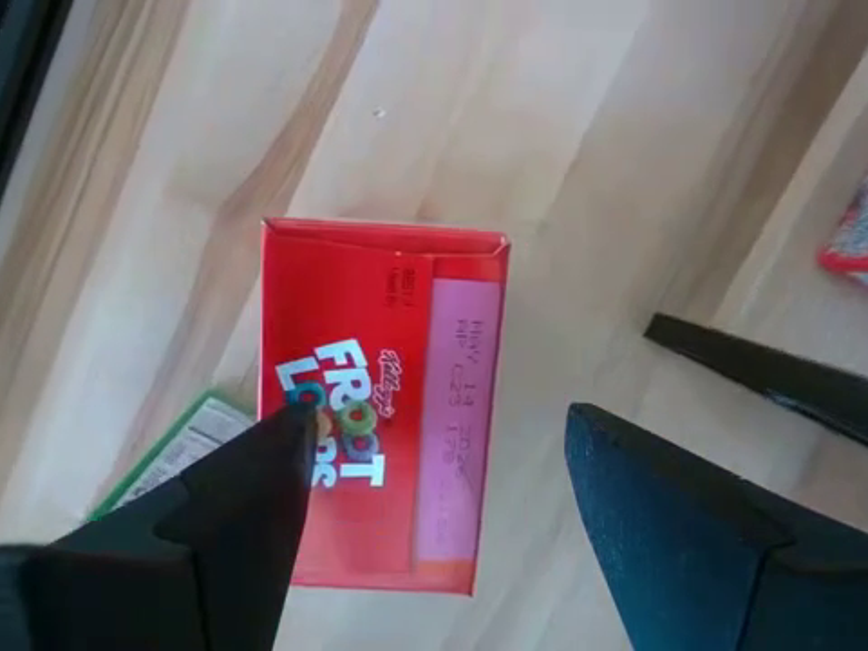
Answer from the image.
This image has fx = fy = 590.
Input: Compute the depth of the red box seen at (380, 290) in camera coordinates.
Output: about 10.5 centimetres
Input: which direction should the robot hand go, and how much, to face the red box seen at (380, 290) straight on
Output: left: 1.3 centimetres, up: 2.6 centimetres
